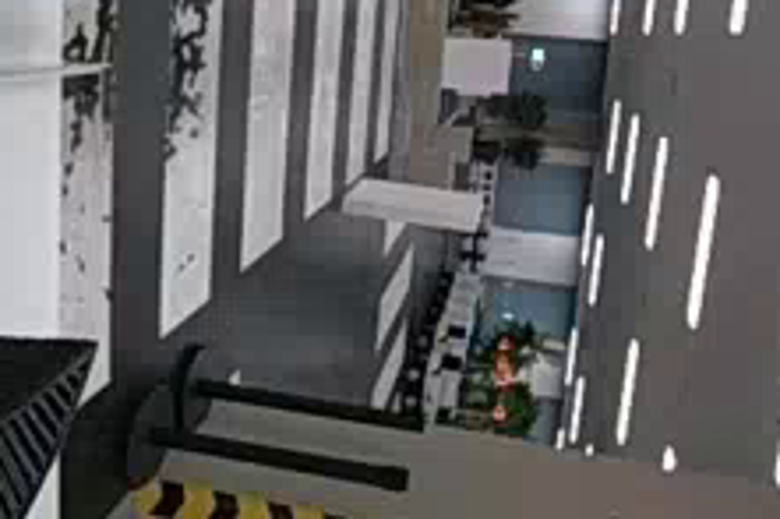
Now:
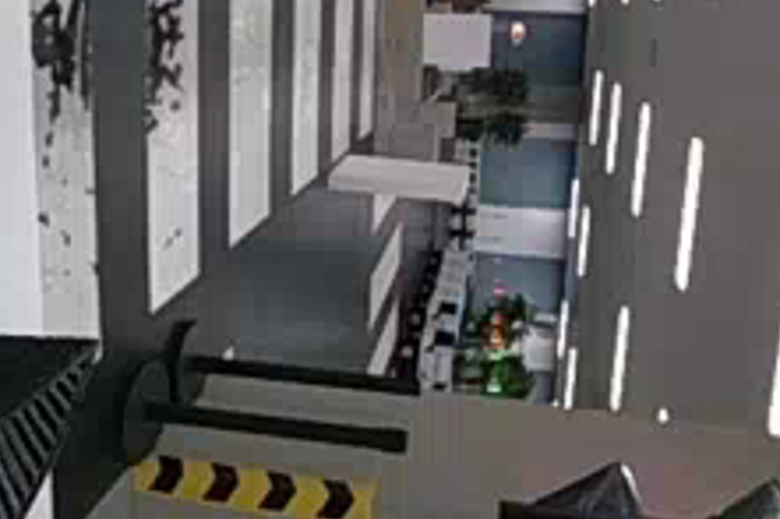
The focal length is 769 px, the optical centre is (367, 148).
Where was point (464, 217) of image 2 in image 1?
[476, 240]
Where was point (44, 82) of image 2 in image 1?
[68, 113]
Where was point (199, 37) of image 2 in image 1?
[220, 65]
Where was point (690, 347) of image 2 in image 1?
[698, 387]
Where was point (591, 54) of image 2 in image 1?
[610, 82]
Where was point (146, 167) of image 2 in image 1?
[163, 194]
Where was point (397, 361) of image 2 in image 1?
[402, 384]
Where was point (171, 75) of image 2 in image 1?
[191, 104]
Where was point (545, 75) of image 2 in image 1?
[563, 101]
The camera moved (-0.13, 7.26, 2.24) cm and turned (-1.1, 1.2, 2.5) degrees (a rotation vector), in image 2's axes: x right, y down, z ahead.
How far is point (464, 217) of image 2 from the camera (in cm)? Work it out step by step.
In image 1: (476, 240)
Lens distortion: small
Corrected for the turn = (476, 240) rotated by (1.1, -1.2, -2.5) degrees = (463, 220)
Disparity in y = 220 - 217 = 3 px, too small to triangulate
Depth ≈ 1375.2 cm
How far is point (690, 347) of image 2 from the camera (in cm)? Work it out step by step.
In image 1: (698, 387)
Lens distortion: small
Corrected for the turn = (698, 387) rotated by (1.1, -1.2, -2.5) degrees = (687, 355)
Disparity in y = 355 - 347 = 8 px, too small to triangulate
Depth ≈ 587.4 cm
